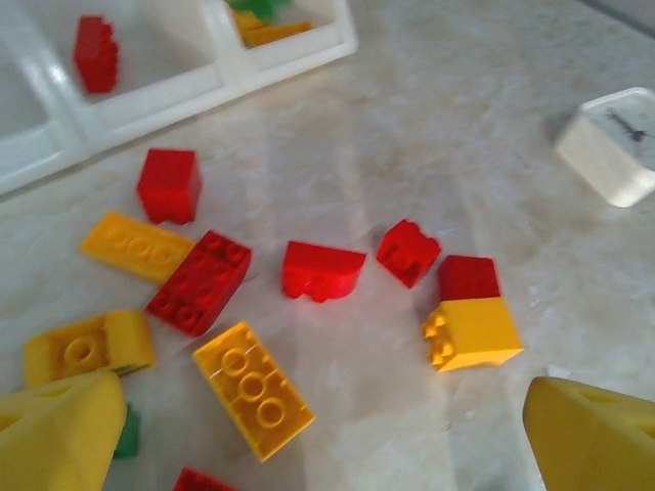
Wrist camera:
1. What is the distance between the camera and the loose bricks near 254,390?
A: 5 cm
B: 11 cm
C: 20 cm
C
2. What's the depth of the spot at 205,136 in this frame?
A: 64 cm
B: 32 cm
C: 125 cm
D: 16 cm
B
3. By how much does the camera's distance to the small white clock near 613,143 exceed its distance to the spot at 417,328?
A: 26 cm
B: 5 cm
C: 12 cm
B
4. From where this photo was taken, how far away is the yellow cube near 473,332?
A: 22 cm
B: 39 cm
A
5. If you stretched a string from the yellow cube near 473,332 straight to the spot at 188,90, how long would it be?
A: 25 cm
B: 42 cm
A
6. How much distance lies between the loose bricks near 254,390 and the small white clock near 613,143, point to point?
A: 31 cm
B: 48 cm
A
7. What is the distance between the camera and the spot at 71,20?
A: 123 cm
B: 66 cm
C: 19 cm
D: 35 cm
D
